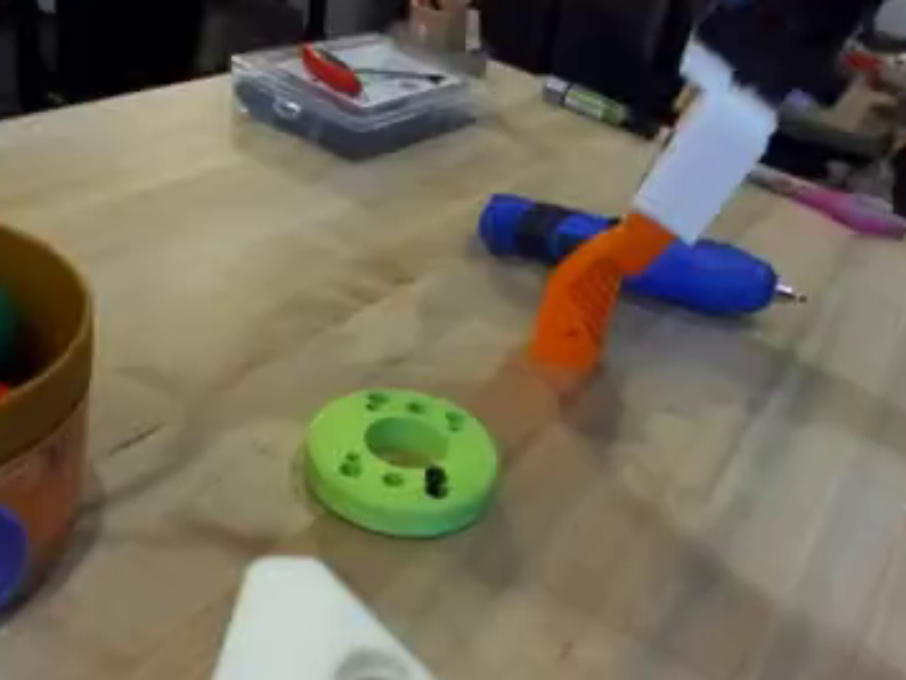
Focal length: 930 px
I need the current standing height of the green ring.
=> It's 2.5 centimetres tall.
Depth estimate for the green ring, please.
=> Depth: 43.7 centimetres.
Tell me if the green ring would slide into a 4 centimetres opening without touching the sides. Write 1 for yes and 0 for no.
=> 0
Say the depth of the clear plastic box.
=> It's roughly 72.7 centimetres from the lens.
